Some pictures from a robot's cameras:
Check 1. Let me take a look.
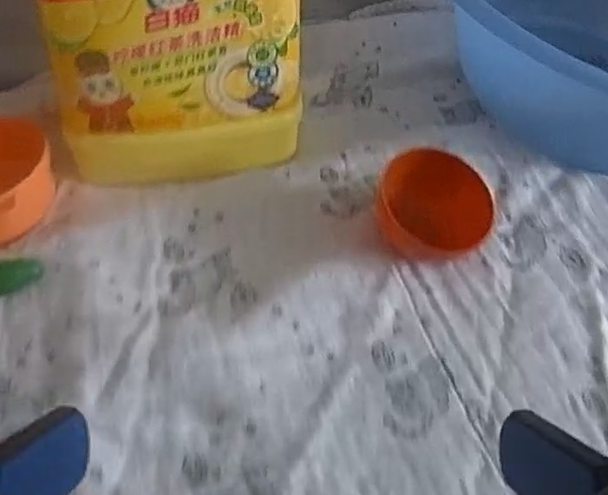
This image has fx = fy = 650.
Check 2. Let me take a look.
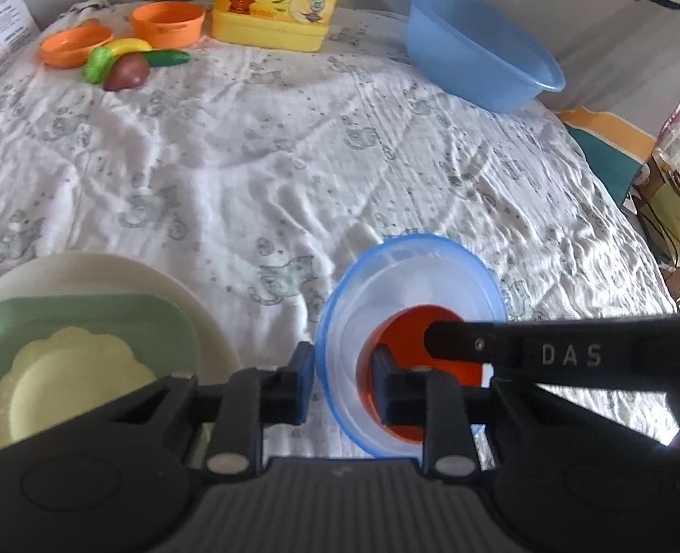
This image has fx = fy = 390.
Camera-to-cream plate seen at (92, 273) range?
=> roughly 7.3 inches
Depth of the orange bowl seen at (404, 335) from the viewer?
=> roughly 6.2 inches
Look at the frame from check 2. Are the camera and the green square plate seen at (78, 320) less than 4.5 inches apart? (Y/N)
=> N
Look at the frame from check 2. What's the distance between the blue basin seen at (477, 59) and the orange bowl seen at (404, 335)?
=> roughly 15.6 inches
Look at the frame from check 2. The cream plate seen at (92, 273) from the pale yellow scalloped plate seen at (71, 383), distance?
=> roughly 2.5 inches
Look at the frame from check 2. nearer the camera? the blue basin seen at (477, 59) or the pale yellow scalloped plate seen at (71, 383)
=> the pale yellow scalloped plate
